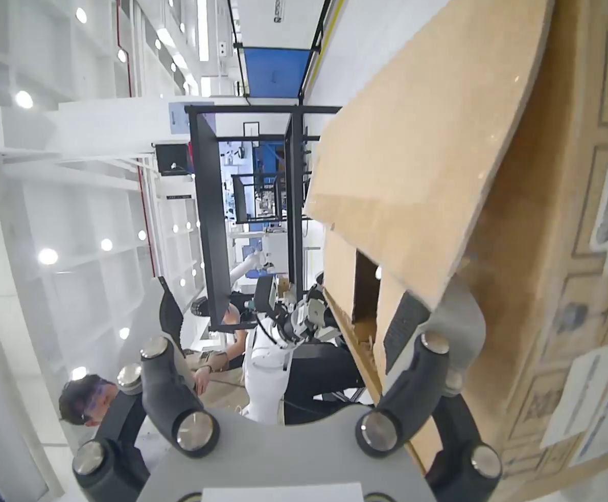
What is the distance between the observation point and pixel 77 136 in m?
3.361

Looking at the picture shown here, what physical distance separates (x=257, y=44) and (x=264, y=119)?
1.007 meters

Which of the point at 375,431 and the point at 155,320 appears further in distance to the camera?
the point at 155,320

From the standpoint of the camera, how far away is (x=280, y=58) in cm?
295.9

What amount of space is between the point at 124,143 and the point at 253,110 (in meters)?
3.818

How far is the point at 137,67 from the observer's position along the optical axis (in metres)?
4.124

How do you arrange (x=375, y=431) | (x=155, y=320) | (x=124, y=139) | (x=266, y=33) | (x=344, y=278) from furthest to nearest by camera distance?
(x=124, y=139)
(x=266, y=33)
(x=344, y=278)
(x=155, y=320)
(x=375, y=431)

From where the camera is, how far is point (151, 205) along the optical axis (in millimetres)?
5076

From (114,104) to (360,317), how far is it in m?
4.639

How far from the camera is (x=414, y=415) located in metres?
0.061

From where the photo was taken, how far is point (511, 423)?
0.329 feet

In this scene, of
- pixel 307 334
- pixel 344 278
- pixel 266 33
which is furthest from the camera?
pixel 266 33

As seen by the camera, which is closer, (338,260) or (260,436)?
(260,436)

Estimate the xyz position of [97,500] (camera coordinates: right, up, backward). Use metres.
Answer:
(-0.051, -0.062, -0.054)

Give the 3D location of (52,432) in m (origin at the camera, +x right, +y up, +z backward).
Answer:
(-3.056, -2.211, -2.722)

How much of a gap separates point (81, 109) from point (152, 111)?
97.3 cm

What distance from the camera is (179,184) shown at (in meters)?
5.202

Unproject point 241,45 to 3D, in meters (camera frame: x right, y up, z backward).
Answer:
(-0.717, 2.354, -2.764)

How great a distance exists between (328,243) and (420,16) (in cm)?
152.5

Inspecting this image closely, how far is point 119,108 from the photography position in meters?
3.376

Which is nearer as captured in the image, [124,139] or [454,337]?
[454,337]

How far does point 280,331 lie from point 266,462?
452mm

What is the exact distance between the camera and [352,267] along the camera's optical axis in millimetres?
271
